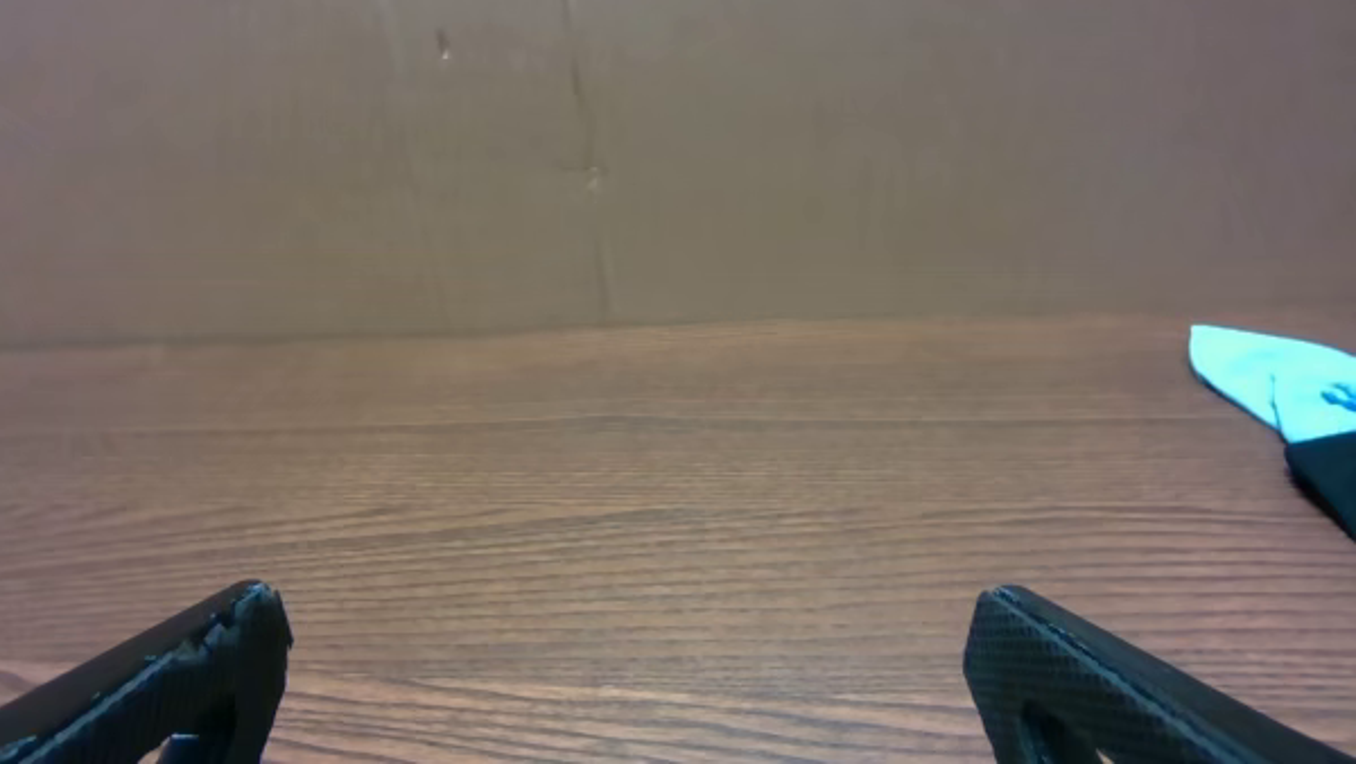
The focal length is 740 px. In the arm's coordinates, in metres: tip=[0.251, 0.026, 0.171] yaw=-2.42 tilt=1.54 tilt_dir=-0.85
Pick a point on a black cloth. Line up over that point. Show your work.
Black cloth: at (1318, 457)
Going straight down, the gripper lands: below the image
Offset right in the image: about 0.337 m
Offset up in the image: about 0.241 m
Image right, in the arm's axes = (cos(yaw), sin(yaw)) = (cos(-2.42), sin(-2.42)) = (-0.751, -0.661)
Image up, in the arm's axes = (-sin(yaw), cos(yaw)) = (0.661, -0.751)
Move = offset right * image right + offset up * image up = 0.337 * (-0.751, -0.661) + 0.241 * (0.661, -0.751) = (-0.094, -0.404) m
Goal = tip + move = (0.251, 0.026) + (-0.094, -0.404) = (0.157, -0.378) m
Length of the move = sqrt((-0.094)^2 + (-0.404)^2) = 0.415 m
Lined up already (within 0.02 m)? 0.415 >= 0.02, so no
